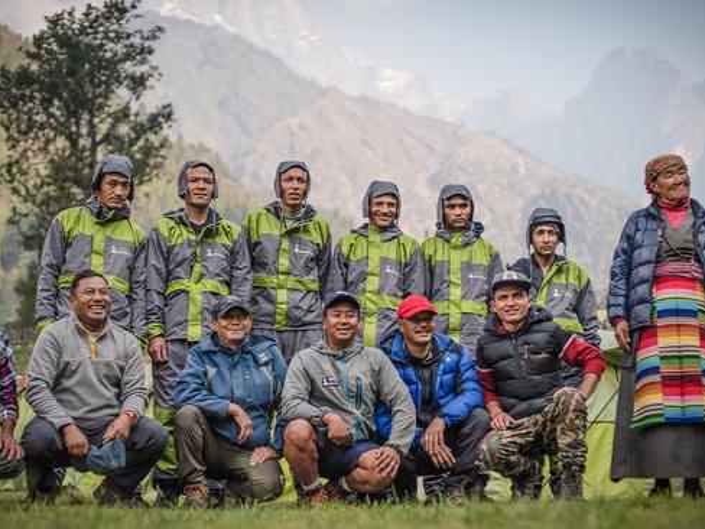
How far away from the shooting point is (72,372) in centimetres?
606

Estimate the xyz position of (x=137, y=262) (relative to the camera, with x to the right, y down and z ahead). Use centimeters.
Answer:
(-189, -2, 710)

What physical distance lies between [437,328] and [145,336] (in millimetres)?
2625

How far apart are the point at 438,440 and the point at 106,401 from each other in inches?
98.4

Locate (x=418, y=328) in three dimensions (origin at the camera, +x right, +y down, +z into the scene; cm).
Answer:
(51, 50, 640)

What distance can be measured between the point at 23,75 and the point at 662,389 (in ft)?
105

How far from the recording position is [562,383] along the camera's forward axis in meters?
6.43

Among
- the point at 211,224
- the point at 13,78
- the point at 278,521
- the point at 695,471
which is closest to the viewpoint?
the point at 278,521

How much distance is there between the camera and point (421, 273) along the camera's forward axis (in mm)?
7611

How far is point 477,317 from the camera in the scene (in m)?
7.56

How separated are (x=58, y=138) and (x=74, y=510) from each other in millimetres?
31696

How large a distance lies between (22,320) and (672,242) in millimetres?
39309

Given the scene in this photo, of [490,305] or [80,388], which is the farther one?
[490,305]

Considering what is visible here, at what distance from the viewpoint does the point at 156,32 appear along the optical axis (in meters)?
35.7

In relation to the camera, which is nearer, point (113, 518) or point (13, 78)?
point (113, 518)

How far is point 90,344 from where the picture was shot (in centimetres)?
615

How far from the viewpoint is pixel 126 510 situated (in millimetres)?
4734

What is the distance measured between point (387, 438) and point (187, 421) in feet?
4.98

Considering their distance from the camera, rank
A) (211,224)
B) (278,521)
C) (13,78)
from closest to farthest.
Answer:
(278,521) → (211,224) → (13,78)

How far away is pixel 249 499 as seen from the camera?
6.03m

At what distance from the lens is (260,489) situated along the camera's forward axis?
239 inches

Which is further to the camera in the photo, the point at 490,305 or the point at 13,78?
the point at 13,78

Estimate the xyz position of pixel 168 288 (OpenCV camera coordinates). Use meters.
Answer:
(-1.61, 0.21, 7.07)
